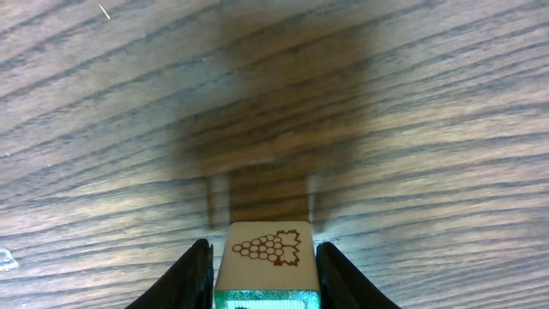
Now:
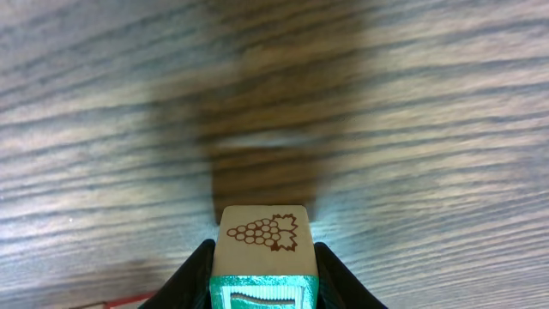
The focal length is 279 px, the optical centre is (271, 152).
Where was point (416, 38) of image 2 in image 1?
[425, 121]
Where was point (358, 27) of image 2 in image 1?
[374, 115]
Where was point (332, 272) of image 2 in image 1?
on the gripper
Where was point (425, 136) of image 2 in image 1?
[440, 201]
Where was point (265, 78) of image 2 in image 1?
[295, 157]
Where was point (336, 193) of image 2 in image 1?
[360, 251]
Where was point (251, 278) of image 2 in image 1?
moved
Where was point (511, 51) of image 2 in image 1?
[511, 129]
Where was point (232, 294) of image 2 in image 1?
out of view
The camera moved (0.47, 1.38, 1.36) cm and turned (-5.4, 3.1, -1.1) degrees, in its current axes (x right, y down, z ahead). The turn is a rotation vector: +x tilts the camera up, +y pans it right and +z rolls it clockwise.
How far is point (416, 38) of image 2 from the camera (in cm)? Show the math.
In image 1: (425, 121)
Lens distortion: small
With the camera's turn undone = (425, 121) rotated by (5.4, -3.1, 1.1) degrees = (409, 98)
Disparity in y = 98 - 38 = 60 px
Pixels from centre = 98 - 152 = -54 px
Depth = (focal length * move down - pixels from centre * move ahead) / disparity = (279 * 1.38 - (-54) * 1.36) / 60 = (385.02 - (-73.44)) / 60 = 458.46 / 60 = 7.6 cm
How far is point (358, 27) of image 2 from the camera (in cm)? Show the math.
In image 1: (374, 115)
Lens distortion: small
With the camera's turn undone = (374, 115) rotated by (5.4, -3.1, 1.1) degrees = (360, 91)
Disparity in y = 91 - 27 = 64 px
Pixels from centre = 91 - 152 = -61 px
Depth = (focal length * move down - pixels from centre * move ahead) / disparity = (279 * 1.38 - (-61) * 1.36) / 64 = (385.02 - (-82.96)) / 64 = 467.98 / 64 = 7.3 cm
